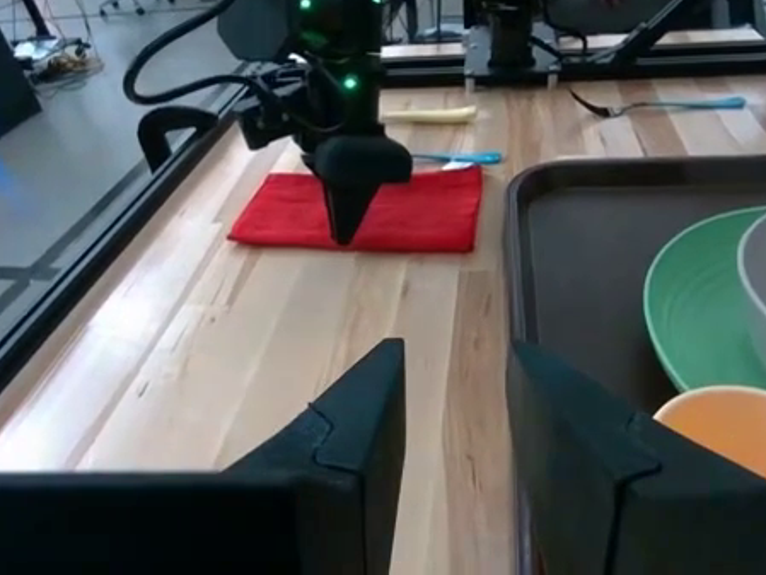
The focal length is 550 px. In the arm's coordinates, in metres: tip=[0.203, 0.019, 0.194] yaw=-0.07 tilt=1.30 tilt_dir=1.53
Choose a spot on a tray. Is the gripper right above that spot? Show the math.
Tray: at (597, 210)
Spot straight below the gripper: below the image
Gap right in the image ≈ 0.137 m
Gap up in the image ≈ 0.361 m
Image right, in the arm's axes = (cos(yaw), sin(yaw)) = (cos(-0.07), sin(-0.07)) = (0.998, -0.070)
Image up, in the arm's axes = (-sin(yaw), cos(yaw)) = (0.070, 0.998)
Move = gap right · image right + gap up · image up = 0.137 · (0.998, -0.070) + 0.361 · (0.070, 0.998) = (0.162, 0.351) m
Target = tip + move = (0.203, 0.019) + (0.162, 0.351) = (0.365, 0.370) m
Length of the move = √(0.162² + 0.351²) = 0.387 m
Lined up (within 0.02 m)? 0.387 ≥ 0.02, so no
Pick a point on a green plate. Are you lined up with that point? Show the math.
Green plate: at (695, 299)
Spot straight below the gripper: below the image
Gap right in the image ≈ 0.165 m
Gap up in the image ≈ 0.218 m
Image right, in the arm's axes = (cos(yaw), sin(yaw)) = (cos(-0.07), sin(-0.07)) = (0.998, -0.070)
Image up, in the arm's axes = (-sin(yaw), cos(yaw)) = (0.070, 0.998)
Move = gap right · image right + gap up · image up = 0.165 · (0.998, -0.070) + 0.218 · (0.070, 0.998) = (0.180, 0.206) m
Target = tip + move = (0.203, 0.019) + (0.180, 0.206) = (0.383, 0.225) m
Length of the move = √(0.180² + 0.206²) = 0.274 m
Lined up (within 0.02 m)? 0.274 ≥ 0.02, so no
